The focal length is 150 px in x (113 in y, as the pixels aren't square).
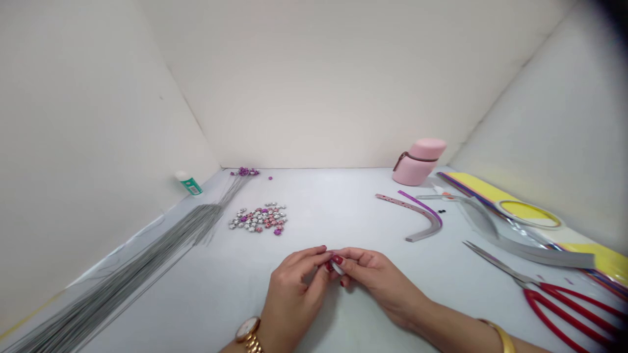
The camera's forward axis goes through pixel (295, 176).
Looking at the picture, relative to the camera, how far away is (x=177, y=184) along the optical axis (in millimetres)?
428

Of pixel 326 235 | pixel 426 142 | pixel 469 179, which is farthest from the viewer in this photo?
pixel 469 179

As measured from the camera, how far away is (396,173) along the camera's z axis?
45.5cm

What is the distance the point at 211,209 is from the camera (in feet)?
1.23

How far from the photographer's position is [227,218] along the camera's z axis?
0.35 m

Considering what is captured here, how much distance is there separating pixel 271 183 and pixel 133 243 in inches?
13.06

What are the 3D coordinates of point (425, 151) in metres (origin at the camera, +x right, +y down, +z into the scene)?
(0.321, -0.083, 0.378)

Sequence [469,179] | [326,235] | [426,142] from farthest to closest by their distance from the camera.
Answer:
[469,179], [426,142], [326,235]

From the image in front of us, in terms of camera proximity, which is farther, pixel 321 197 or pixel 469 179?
pixel 469 179

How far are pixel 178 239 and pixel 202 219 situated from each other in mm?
61

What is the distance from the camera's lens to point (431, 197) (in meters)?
0.39

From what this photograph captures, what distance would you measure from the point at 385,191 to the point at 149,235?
57.1cm

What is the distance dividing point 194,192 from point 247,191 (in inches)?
5.45

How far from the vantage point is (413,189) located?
1.395 feet

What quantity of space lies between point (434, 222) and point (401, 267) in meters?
0.15

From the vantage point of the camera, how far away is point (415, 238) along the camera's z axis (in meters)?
0.29

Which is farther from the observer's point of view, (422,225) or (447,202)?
(447,202)

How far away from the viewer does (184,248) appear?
293 mm

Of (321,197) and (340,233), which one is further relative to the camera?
(321,197)

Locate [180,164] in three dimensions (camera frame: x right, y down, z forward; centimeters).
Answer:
(-32.6, -4.7, 43.2)

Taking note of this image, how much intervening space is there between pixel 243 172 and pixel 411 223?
485 millimetres

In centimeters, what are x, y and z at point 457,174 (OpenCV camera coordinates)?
(70.2, -1.0, 65.9)

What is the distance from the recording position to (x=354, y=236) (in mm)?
303
